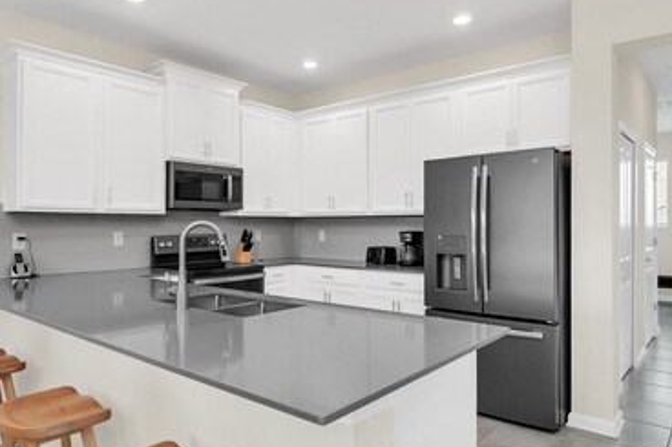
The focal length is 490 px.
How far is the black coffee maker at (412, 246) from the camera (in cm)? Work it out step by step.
Edge pixels: (410, 230), (410, 267)
Actual size ≈ 34.0 cm
Size in the image = 267 - 230 = 37 px
Depth = focal length · actual size / size in the image = 490 · 34.0 / 37 = 450.3 cm
